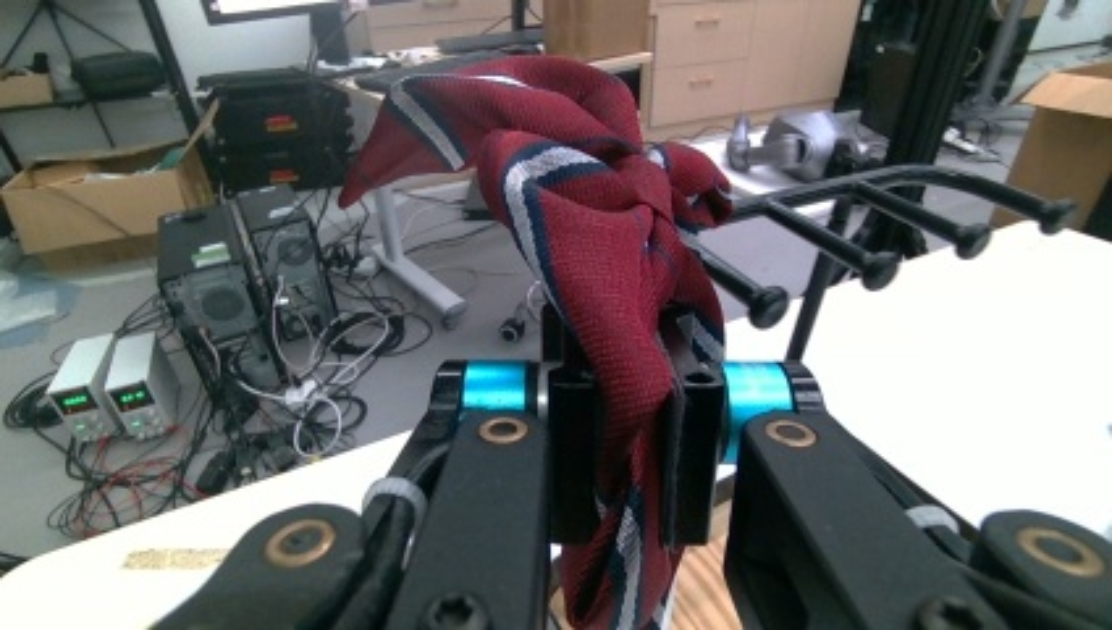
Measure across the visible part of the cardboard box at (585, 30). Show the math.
Actual size ≈ 28.4 cm
Endpoints: (544, 30), (646, 30)
Size in the image = 646 - 544 = 102 px
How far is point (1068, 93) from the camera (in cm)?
172.7
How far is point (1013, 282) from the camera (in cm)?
51.7
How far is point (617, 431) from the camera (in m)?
0.079
